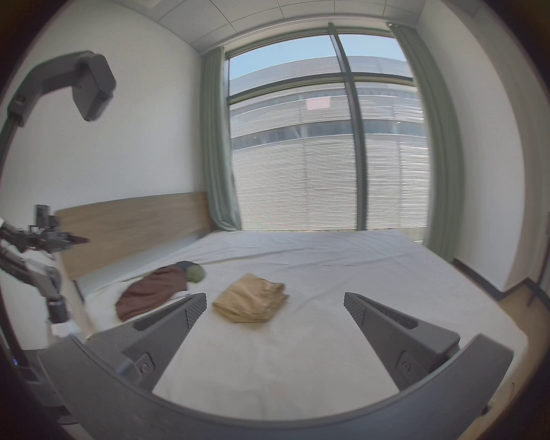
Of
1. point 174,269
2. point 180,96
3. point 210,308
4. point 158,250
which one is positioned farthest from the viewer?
point 180,96

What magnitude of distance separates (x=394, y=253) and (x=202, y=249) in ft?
4.504

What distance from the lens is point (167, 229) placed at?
3.572ft

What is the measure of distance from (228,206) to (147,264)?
0.974 metres

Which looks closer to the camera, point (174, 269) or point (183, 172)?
point (174, 269)

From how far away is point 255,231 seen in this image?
1.586 meters

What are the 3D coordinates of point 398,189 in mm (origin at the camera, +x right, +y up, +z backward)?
(1219, 308, -1178)

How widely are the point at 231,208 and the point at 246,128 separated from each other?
3.128 ft

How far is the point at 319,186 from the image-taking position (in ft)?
4.837

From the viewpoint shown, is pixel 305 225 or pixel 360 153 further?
pixel 305 225

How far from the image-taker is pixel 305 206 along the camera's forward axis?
155.3 cm

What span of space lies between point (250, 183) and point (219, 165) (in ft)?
1.292

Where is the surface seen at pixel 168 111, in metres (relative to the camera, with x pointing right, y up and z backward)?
(-1.036, 1.068, -1.049)

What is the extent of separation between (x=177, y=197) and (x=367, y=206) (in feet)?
5.886

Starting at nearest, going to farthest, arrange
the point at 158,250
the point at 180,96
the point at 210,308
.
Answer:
the point at 210,308, the point at 158,250, the point at 180,96

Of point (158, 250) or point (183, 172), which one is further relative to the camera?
point (183, 172)

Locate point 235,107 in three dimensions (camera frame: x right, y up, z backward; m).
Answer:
(-0.482, 1.393, -1.523)

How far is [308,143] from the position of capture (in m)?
1.414

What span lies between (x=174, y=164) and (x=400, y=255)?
6.329 feet

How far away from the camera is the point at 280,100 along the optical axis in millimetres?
1385

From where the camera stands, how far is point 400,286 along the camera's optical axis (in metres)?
0.475

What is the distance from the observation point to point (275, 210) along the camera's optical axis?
64.42 inches

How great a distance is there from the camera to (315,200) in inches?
59.67
